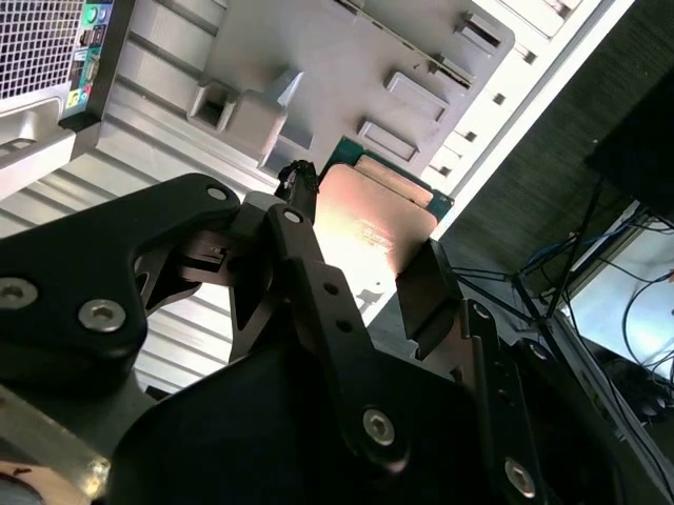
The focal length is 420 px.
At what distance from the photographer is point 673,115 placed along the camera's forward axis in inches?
41.26

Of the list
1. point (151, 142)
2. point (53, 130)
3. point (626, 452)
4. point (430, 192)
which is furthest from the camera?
point (151, 142)

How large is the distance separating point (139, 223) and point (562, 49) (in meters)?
0.393

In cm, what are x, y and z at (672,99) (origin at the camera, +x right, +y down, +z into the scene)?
(87.4, -38.9, 107.0)

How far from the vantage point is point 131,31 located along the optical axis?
352mm

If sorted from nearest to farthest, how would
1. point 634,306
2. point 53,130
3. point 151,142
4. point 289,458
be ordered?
point 289,458 < point 53,130 < point 151,142 < point 634,306

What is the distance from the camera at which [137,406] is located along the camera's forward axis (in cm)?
6.5

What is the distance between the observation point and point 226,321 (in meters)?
0.513

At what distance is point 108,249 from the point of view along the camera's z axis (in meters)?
0.076

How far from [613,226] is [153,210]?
1256 mm

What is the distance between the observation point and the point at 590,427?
0.095 meters

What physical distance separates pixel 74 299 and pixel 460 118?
36.8 centimetres

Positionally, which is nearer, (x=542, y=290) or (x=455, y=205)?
(x=455, y=205)

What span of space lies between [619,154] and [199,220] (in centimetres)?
134.8

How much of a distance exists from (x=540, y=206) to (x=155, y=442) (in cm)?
144.6

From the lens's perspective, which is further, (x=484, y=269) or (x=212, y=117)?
(x=484, y=269)

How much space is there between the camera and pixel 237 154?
0.403 meters

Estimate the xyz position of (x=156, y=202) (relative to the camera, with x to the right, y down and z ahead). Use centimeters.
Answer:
(-4.0, -1.0, 9.3)

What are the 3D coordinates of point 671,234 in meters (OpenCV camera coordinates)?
(0.987, -0.045, 1.212)

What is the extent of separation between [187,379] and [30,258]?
55.2cm

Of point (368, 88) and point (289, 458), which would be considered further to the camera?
point (368, 88)

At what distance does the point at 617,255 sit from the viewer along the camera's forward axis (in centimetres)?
125.1

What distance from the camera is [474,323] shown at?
0.366 ft
